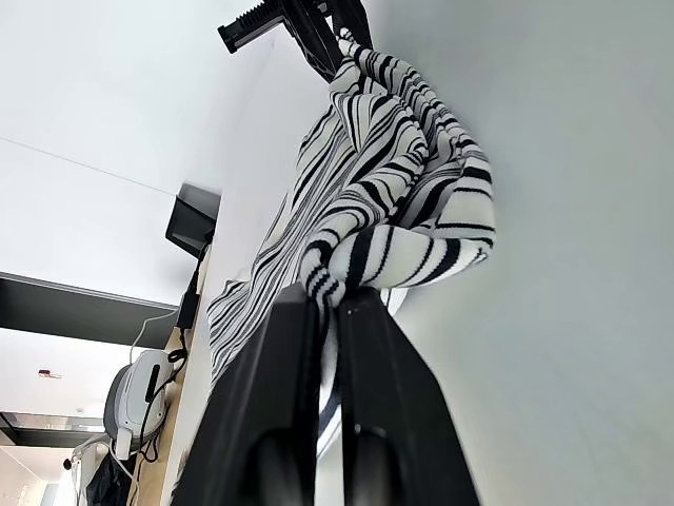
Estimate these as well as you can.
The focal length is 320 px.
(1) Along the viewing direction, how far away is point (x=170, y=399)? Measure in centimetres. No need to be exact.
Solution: 76cm
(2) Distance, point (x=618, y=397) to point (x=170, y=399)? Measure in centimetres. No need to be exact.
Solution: 87cm
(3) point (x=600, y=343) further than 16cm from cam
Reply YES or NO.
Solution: NO
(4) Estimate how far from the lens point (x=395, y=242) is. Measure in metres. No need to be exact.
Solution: 0.09m
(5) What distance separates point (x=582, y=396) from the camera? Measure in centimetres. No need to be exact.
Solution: 10cm
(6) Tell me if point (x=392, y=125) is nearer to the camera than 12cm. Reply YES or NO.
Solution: NO
